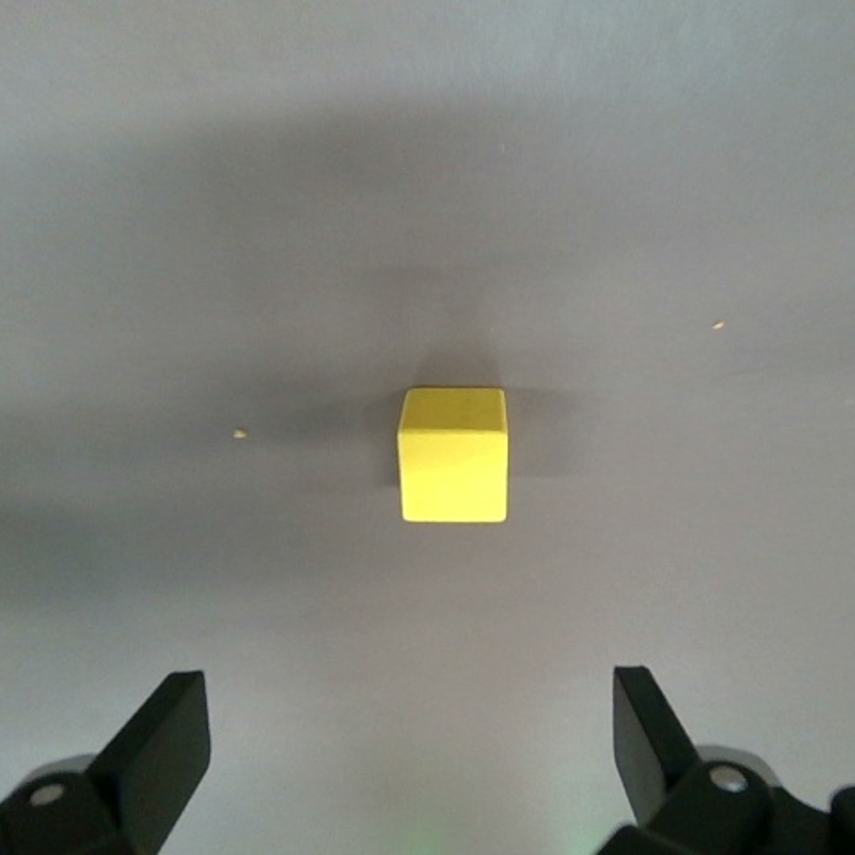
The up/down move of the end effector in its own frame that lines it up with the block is 2.9 centimetres up.
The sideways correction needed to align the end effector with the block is 1.1 centimetres right.
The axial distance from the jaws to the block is 15.5 centimetres.
